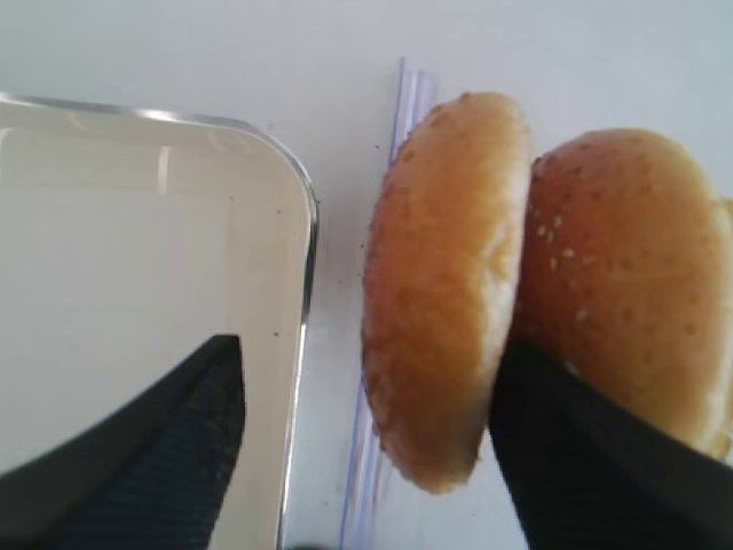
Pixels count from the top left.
3D distance between the spot at <470, 259> and the spot at <299, 343>	11.4 cm.
the spot at <283, 109> vs the spot at <470, 259> closest	The spot at <470, 259>.
depth at the spot at <299, 343>	19.6 cm.
